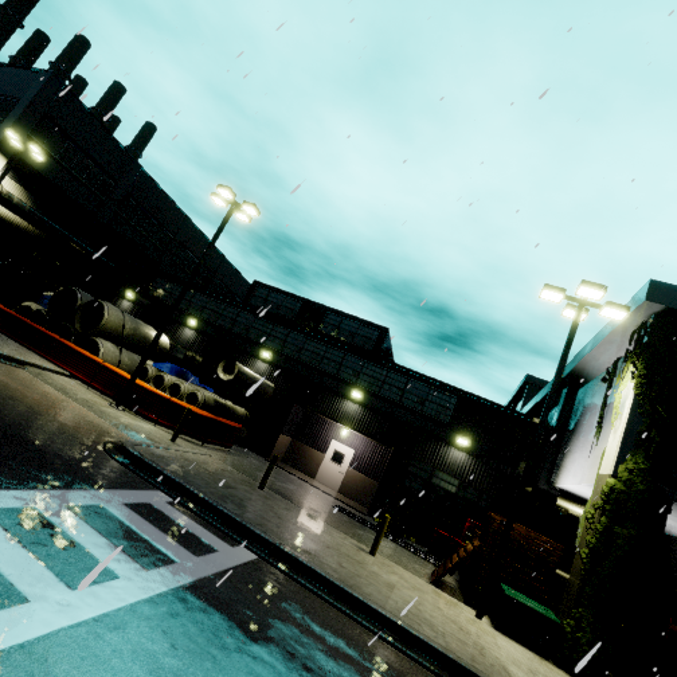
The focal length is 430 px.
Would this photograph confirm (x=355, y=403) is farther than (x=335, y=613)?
Yes

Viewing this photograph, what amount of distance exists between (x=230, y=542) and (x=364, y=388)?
51.8ft

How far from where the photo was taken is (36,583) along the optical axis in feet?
15.5

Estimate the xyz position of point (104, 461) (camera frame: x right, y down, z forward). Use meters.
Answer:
(-5.54, 2.88, 9.99)

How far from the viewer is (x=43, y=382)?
49.9 feet

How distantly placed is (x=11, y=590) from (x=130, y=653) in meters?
1.40

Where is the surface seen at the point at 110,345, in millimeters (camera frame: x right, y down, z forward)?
(-11555, 365, 21137)

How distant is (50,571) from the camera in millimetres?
5062

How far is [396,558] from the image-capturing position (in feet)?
51.0

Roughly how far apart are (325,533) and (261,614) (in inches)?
252

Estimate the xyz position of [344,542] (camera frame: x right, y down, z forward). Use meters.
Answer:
(0.13, 5.98, 13.13)

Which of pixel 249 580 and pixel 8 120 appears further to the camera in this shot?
pixel 8 120

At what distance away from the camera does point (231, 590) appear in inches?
276

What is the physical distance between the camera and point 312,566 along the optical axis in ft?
30.4

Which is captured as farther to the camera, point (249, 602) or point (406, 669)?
point (406, 669)

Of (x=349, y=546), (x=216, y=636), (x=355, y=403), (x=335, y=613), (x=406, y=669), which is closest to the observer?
(x=216, y=636)

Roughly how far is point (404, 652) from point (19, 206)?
30196 millimetres

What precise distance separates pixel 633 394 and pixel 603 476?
2.47m

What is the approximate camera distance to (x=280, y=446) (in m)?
25.2

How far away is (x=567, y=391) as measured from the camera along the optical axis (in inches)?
891

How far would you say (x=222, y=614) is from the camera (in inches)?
242

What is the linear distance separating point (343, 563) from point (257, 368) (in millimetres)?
16620

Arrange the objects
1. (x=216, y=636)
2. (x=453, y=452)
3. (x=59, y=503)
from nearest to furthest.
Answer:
1. (x=216, y=636)
2. (x=59, y=503)
3. (x=453, y=452)
